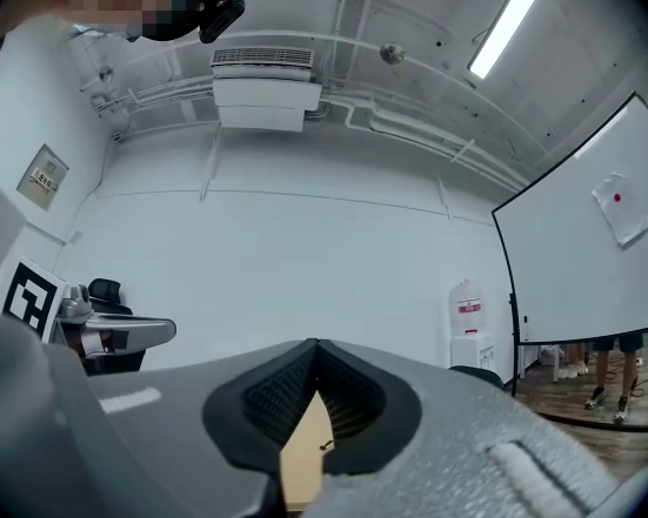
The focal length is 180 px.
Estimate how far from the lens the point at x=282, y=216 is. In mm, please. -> 1371 millimetres.
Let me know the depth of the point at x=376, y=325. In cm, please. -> 123.3 centimetres.
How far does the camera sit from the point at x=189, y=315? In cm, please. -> 103.9 centimetres.
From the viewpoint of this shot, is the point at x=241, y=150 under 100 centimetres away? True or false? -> False.
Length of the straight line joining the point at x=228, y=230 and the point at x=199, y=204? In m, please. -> 0.398 metres.
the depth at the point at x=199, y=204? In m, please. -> 1.282 metres.
